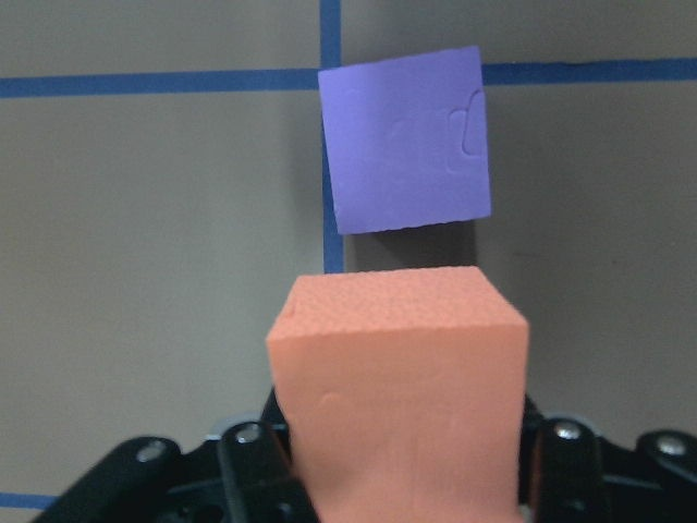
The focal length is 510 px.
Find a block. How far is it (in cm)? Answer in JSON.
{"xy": [398, 365], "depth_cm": 11.3}
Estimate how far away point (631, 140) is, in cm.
23.5
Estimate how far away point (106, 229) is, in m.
0.264
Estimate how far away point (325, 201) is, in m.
0.251
